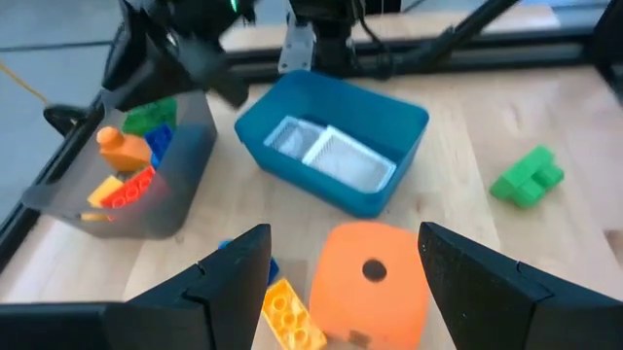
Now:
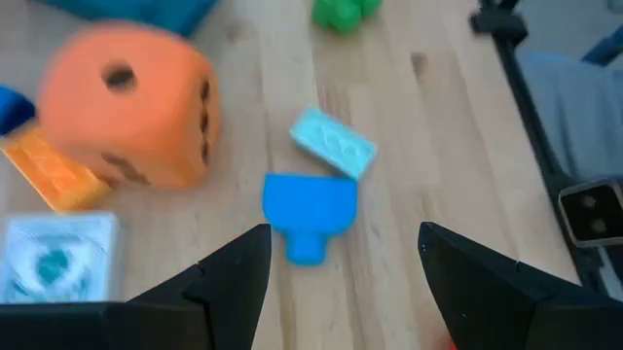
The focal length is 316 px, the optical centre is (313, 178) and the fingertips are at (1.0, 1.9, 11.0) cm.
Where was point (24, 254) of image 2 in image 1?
out of view
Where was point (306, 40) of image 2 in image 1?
[487, 211]
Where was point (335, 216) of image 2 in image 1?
out of view
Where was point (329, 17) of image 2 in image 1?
[511, 194]
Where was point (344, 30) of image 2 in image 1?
[526, 205]
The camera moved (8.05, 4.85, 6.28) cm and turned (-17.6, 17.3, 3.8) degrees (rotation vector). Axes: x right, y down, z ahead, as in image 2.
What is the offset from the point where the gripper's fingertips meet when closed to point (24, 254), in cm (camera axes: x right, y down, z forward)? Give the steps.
Match in image 1: out of view, so can't triangulate
Estimated depth ~ 19.5 cm
Right of the camera ~ -18.1 cm
Down from the camera ~ 4.8 cm
Offset = (right, down, depth) - fingertips = (-18.1, 4.8, 19.5) - (1.0, 1.9, 11.0) = (-19.1, 2.9, 8.5) cm
Between the fingers? no
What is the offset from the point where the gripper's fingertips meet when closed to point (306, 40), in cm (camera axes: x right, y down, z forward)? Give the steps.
Match in image 1: (487, 211)
Lens distortion: small
Without the rotation = (487, 211) rotated by (17.6, -17.3, -3.8) degrees = (378, 106)
Parallax in x = 378 - 306 = 72 px
Pixels from centre = 378 - 313 = 65 px
Depth = (focal length * move right - pixels from centre * move ahead) / parallax = (316 * 8.05 - 65 * 6.28) / 72 = (2543.8 - 408.2) / 72 = 2135.6 / 72 = 29.7 cm
Right of the camera = (x - centre x) * depth / focal length = (306 - 313) * 29.7 / 316 = -0.7 cm
Down from the camera = (y - centre y) * depth / focal length = (40 - 178) * 29.7 / 316 = -13.0 cm
Offset = (right, down, depth) - fingertips = (-0.7, -13.0, 29.7) - (1.0, 1.9, 11.0) = (-1.7, -14.9, 18.7) cm
Between the fingers? no
